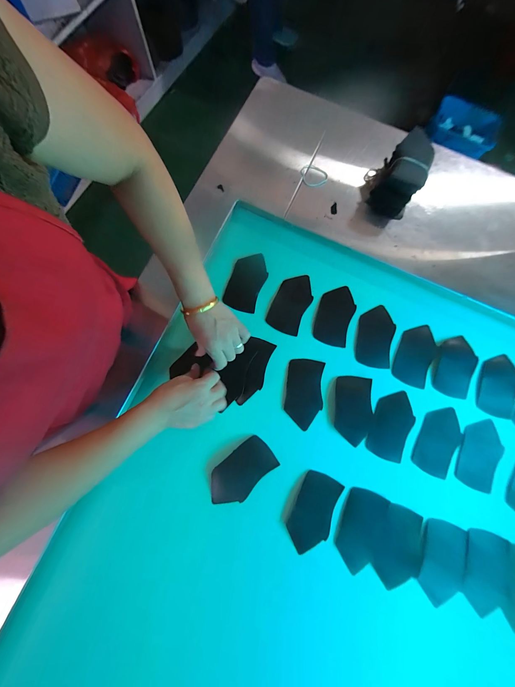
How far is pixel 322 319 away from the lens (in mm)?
532

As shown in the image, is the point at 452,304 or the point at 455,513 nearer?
the point at 455,513

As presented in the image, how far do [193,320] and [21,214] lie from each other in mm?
252

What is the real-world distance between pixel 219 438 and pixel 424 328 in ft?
1.559

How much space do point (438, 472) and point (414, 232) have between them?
1.622 ft

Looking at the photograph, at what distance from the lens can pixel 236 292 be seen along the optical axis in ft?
1.786

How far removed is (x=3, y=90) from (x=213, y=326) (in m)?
0.306

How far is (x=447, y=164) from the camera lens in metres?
0.568

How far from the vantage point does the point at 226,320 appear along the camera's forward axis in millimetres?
434

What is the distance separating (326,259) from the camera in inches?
21.50

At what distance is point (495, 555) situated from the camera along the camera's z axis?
495 mm

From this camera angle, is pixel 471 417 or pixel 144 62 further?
pixel 144 62

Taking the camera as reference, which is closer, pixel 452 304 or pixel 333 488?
pixel 333 488

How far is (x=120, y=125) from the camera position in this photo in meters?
0.270

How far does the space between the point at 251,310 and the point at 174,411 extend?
24.8 cm

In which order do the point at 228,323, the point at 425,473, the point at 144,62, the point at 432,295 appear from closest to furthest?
1. the point at 228,323
2. the point at 425,473
3. the point at 432,295
4. the point at 144,62

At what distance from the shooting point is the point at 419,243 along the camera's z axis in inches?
21.01

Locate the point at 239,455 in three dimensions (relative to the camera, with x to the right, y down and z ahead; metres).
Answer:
(-0.033, 0.203, 0.474)

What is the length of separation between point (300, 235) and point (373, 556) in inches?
24.27

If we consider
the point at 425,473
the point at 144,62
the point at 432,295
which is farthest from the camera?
the point at 144,62

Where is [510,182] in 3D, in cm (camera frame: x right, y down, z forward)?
(149.5, -95.4, 143.9)

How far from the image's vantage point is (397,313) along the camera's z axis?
0.525 metres

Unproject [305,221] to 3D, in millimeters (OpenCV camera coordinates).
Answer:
(108, -274, 560)
